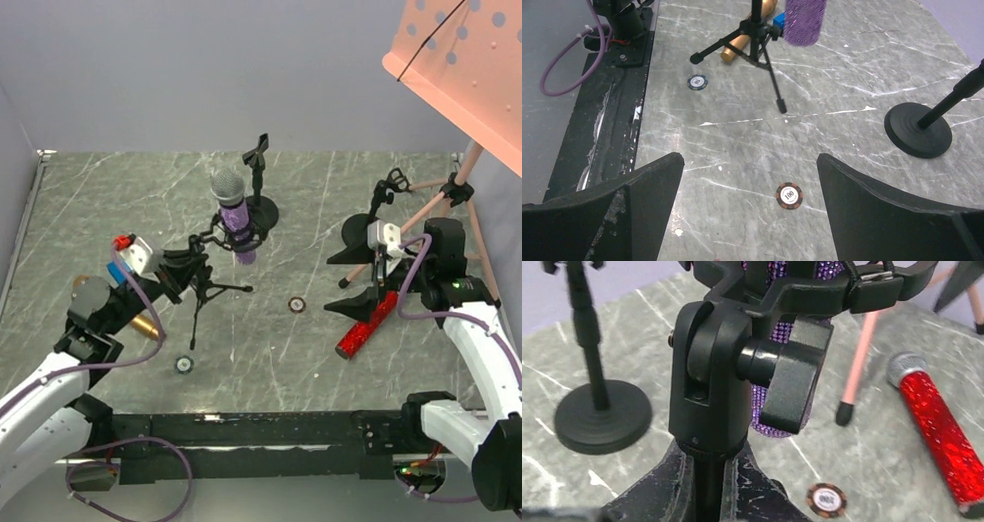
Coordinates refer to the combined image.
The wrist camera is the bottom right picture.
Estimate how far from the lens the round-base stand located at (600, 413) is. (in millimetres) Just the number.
468
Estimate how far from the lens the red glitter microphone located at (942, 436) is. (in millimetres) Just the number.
466
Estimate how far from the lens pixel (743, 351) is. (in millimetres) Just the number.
95
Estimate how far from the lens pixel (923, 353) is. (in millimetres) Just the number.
642
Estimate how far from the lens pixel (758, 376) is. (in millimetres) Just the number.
95
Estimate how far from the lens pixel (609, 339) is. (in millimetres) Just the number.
601
